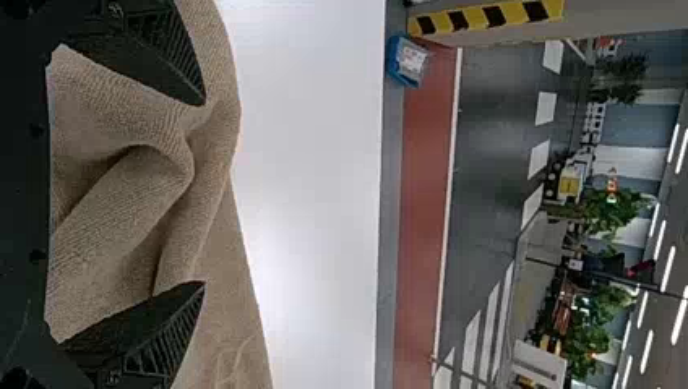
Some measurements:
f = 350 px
Report the depth value at the towel seen at (x=122, y=195).
[A] 17.0 in [B] 9.4 in
-> B
what depth is pixel (x=133, y=183) at
[A] 9.5 in [B] 5.4 in
-> A
please estimate depth for pixel (x=331, y=177)
[A] 17.7 in [B] 8.9 in
-> A
Depth to pixel (x=505, y=218), please.
[A] 116.1 in [B] 196.9 in [C] 566.2 in [D] 333.9 in
-> B
